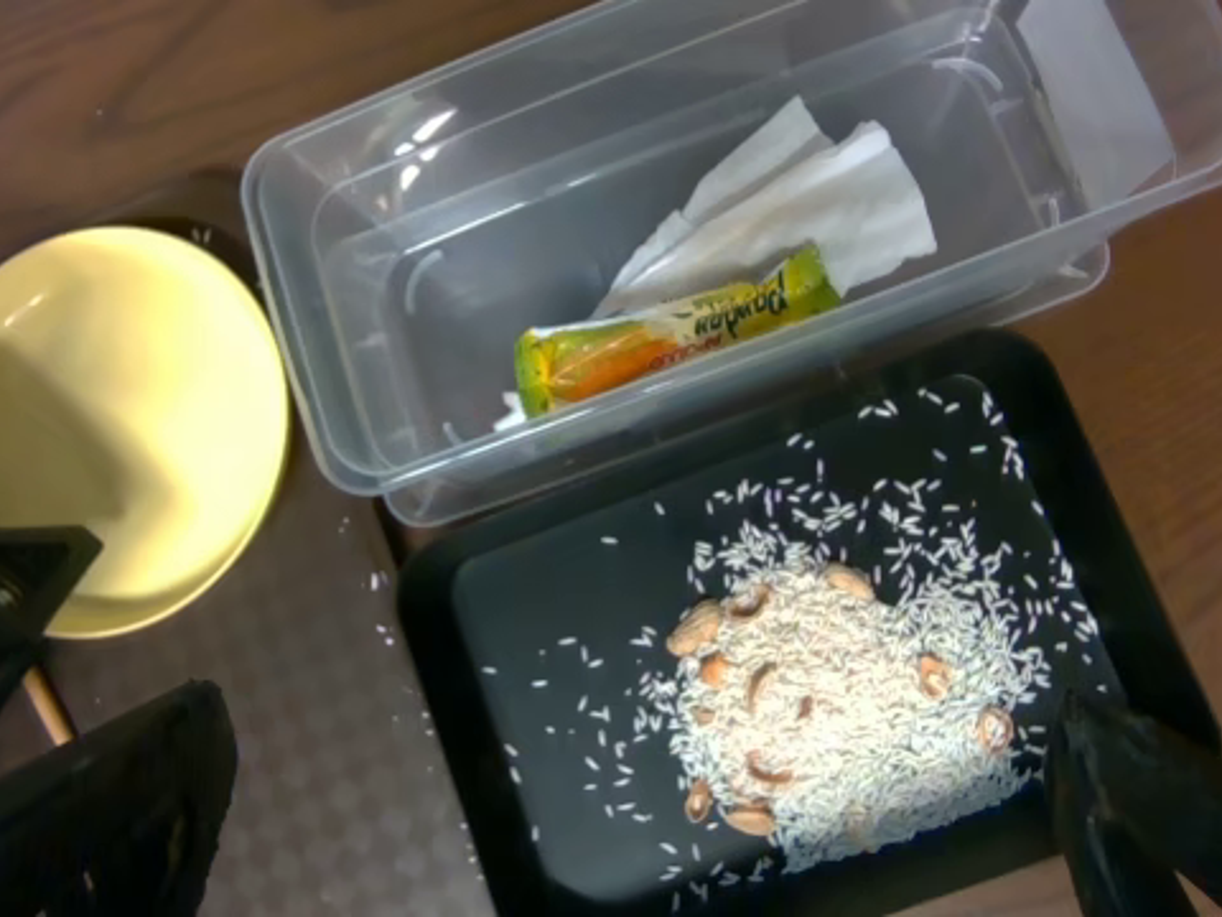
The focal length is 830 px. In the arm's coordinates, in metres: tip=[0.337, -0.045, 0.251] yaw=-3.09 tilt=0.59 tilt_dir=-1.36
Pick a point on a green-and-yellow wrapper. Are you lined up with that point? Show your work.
Green-and-yellow wrapper: at (581, 357)
Spot straight below the gripper: (695, 633)
Offset right in the picture ≈ -0.043 m
Offset up in the picture ≈ 0.109 m
Picture right, in the arm's axes = (cos(yaw), sin(yaw)) = (cos(-3.09), sin(-3.09)) = (-0.999, -0.052)
Picture up, in the arm's axes = (-sin(yaw), cos(yaw)) = (0.052, -0.999)
Move = offset right × picture right + offset up × picture up = -0.043 × (-0.999, -0.052) + 0.109 × (0.052, -0.999) = (0.049, -0.107) m
Goal = tip + move = (0.337, -0.045) + (0.049, -0.107) = (0.386, -0.152) m
Distance to move = √(0.049² + (-0.107)²) = 0.118 m
Lined up (within 0.02 m)? 0.118 ≥ 0.02, so no
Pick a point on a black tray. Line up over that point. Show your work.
Black tray: at (520, 584)
Spot straight below the gripper: (695, 633)
Offset right in the picture ≈ -0.075 m
Offset up in the picture ≈ 0.020 m
Picture right, in the arm's axes = (cos(yaw), sin(yaw)) = (cos(-3.09), sin(-3.09)) = (-0.999, -0.052)
Picture up, in the arm's axes = (-sin(yaw), cos(yaw)) = (0.052, -0.999)
Move = offset right × picture right + offset up × picture up = -0.075 × (-0.999, -0.052) + 0.020 × (0.052, -0.999) = (0.076, -0.016) m
Goal = tip + move = (0.337, -0.045) + (0.076, -0.016) = (0.413, -0.061) m
Distance to move = √(0.076² + (-0.016)²) = 0.078 m
Lined up before moving (within 0.02 m)? 0.078 ≥ 0.02, so no
